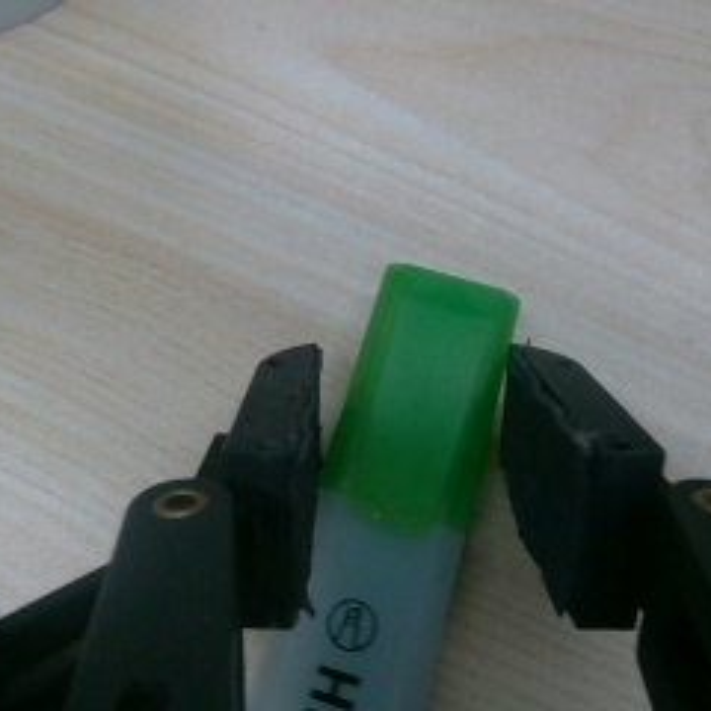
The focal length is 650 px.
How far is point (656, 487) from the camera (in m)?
0.069
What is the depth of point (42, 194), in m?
0.128
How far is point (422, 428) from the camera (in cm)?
9.0
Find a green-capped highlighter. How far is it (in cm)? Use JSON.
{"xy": [351, 659], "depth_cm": 8.2}
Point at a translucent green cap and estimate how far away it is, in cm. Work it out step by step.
Location: (407, 451)
Endpoints: (389, 527), (451, 277)
Size in pixels = sqrt((451 - 389)^2 + (527 - 277)^2) = 258 px
Real size: about 3.7 cm
Distance = focal length * real size / size in pixels = 650 * 3.7 / 258 = 9.3 cm
